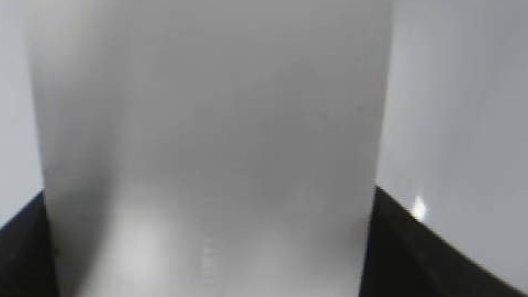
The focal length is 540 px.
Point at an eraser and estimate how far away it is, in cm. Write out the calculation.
Position in the image: (210, 114)
Edges: (41, 154), (377, 154)
Size in pixels = 377 - 41 = 336 px
Real size: about 6.1 cm
Distance = focal length * real size / size in pixels = 540 * 6.1 / 336 = 9.8 cm
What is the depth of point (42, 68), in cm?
9.2
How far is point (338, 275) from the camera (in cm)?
10.7
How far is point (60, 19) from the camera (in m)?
0.089
